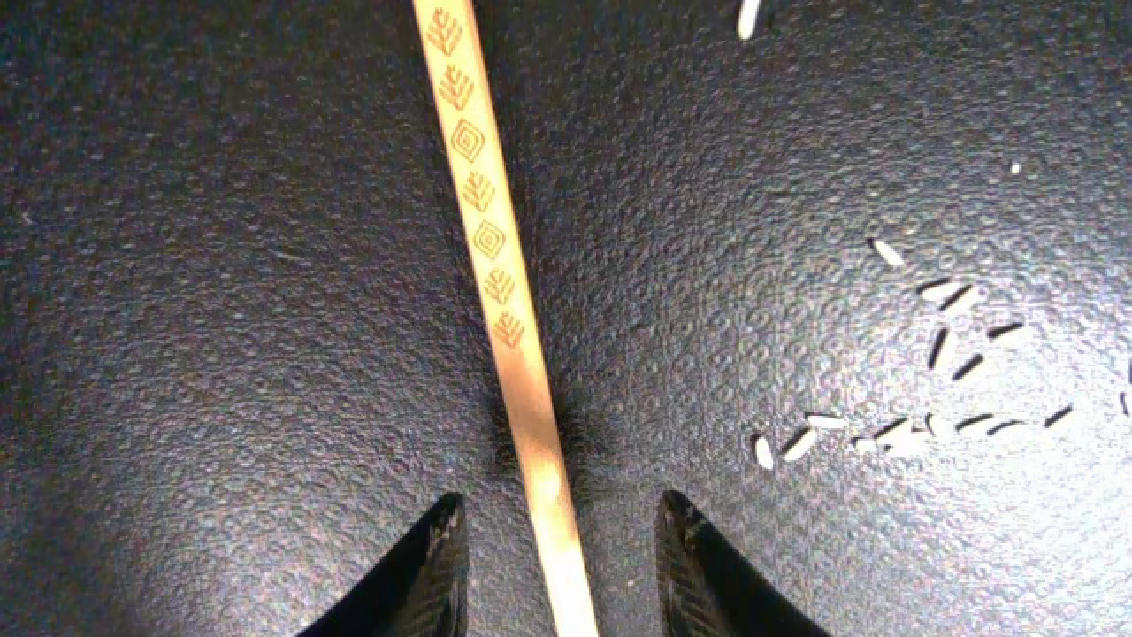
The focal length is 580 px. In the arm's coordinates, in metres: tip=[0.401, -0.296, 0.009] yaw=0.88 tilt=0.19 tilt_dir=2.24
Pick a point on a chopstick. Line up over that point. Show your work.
Chopstick: at (487, 248)
Going straight down, the gripper lands at: (559, 497)
Error right in the image ≈ -0.012 m
Error up in the image ≈ 0.044 m
Image right, in the arm's axes = (cos(yaw), sin(yaw)) = (cos(0.88), sin(0.88)) = (0.637, 0.771)
Image up, in the arm's axes = (-sin(yaw), cos(yaw)) = (-0.771, 0.637)
Move = error right × image right + error up × image up = -0.012 × (0.637, 0.771) + 0.044 × (-0.771, 0.637) = (-0.042, 0.019) m
Target = tip + move = (0.401, -0.296) + (-0.042, 0.019) = (0.359, -0.277) m
Distance to move = √((-0.042)² + 0.019²) = 0.046 m
Lined up before moving (within 0.02 m)? 0.046 ≥ 0.02, so no
